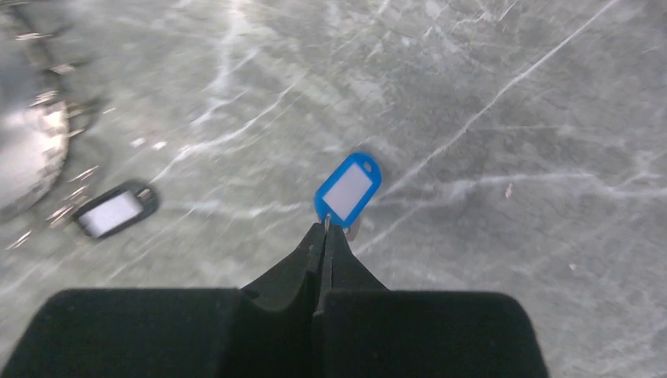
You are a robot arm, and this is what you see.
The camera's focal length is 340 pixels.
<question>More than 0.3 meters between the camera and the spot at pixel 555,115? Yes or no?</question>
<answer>no</answer>
